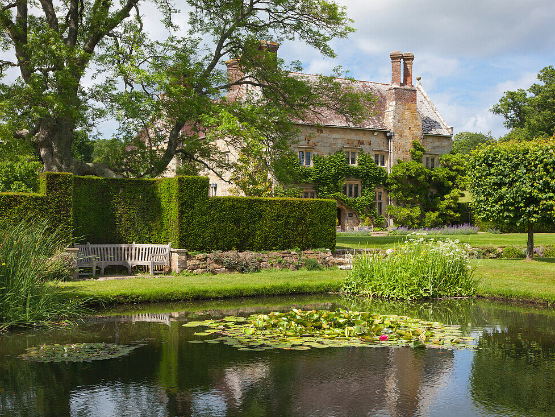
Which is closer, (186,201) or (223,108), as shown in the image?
(186,201)

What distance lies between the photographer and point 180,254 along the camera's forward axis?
45.9 ft

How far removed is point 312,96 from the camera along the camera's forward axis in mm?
19654

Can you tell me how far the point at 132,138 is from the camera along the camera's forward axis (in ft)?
58.2

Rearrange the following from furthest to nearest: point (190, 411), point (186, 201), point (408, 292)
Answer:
point (186, 201) → point (408, 292) → point (190, 411)

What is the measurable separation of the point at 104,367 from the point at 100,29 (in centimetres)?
1480

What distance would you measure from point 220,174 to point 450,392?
15598 mm

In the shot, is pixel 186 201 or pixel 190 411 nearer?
pixel 190 411

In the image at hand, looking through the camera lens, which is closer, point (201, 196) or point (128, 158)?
point (201, 196)

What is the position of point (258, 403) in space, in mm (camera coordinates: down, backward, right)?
(1722, -4407, -172)

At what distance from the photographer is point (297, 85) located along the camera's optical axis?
63.2 ft

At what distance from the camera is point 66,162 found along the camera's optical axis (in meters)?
16.9

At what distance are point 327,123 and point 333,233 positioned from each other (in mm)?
15438

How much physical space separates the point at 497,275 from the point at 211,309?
783 centimetres

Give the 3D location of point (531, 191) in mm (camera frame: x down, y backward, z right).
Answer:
(-530, -15680, 7886)

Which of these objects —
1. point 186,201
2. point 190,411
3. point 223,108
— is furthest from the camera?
point 223,108

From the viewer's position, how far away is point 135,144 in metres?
17.9

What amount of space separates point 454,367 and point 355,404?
177cm

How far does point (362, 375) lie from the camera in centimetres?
526

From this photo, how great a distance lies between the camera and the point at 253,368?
17.9 feet

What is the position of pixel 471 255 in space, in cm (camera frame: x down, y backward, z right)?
(168, -1818, 700)

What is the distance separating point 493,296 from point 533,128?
139ft

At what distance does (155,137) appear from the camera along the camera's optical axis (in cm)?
1817
